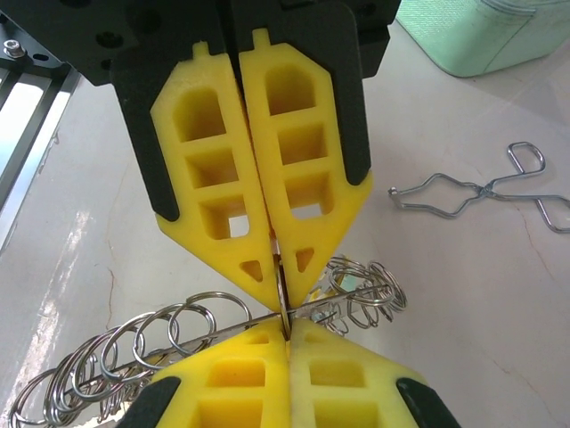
Query: Judge whether the spot at (378, 374) lies more than 4 inches away from the camera. Answer yes or no.
Result: No.
Query: how far away is the spot at (248, 190) from the camera in this shot
Result: 3.2 inches.
Query: How far from the camera would you say the spot at (134, 211) is?
Result: 9.5 inches.
